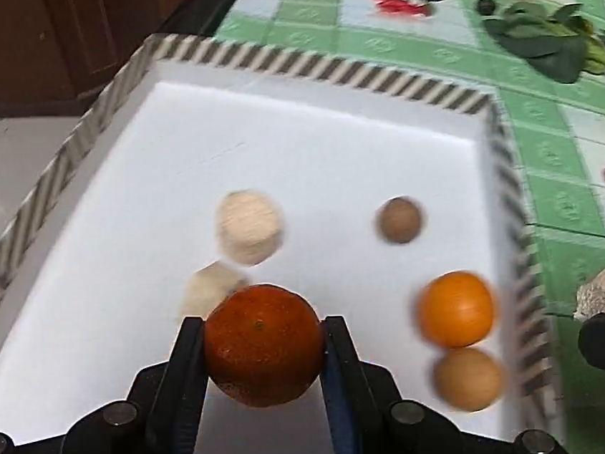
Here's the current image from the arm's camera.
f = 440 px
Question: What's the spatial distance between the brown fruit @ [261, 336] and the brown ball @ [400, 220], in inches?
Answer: 4.6 in

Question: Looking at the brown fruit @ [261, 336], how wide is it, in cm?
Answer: 3.0 cm

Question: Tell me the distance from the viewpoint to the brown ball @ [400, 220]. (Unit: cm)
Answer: 19.8 cm

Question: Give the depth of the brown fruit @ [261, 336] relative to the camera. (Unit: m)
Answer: 0.103 m

